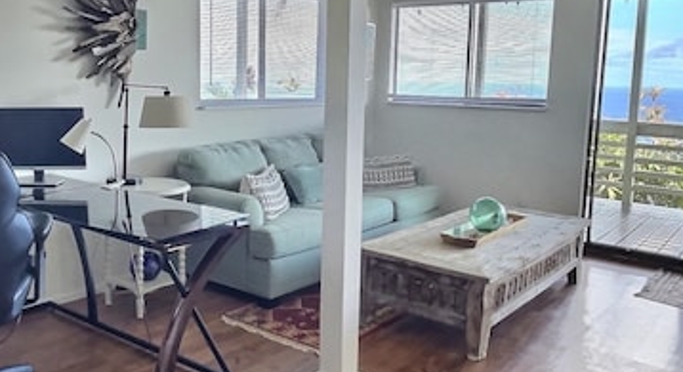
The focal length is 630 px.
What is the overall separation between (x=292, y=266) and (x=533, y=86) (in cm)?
271

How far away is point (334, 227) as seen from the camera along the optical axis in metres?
2.67

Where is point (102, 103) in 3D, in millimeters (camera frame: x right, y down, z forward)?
(-1408, -483, 3572)

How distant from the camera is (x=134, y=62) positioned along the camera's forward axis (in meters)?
3.69

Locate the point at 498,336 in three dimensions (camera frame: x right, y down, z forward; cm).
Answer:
(81, 78, 341)

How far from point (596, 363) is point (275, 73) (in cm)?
297

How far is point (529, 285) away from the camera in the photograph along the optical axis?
357 centimetres

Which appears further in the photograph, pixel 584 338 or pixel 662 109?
pixel 662 109

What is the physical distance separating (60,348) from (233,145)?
1790 mm

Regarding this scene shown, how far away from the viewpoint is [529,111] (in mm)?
5171

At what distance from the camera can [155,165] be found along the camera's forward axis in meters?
3.95

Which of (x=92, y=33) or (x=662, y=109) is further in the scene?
(x=662, y=109)

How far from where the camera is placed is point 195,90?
4.14 m

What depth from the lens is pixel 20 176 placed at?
3.23m

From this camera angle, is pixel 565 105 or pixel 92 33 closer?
pixel 92 33

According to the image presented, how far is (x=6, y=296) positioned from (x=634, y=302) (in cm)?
348

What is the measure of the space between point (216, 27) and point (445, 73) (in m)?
2.27

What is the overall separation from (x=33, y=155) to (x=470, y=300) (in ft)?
7.38

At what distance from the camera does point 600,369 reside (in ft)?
10.1

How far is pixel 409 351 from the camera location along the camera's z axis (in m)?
3.17

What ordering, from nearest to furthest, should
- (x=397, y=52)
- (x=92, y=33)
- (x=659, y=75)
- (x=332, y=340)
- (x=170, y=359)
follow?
(x=170, y=359), (x=332, y=340), (x=92, y=33), (x=659, y=75), (x=397, y=52)

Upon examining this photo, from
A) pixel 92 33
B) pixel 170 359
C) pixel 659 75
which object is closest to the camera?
pixel 170 359

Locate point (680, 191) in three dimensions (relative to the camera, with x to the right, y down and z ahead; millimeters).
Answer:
(2470, 28, 4787)
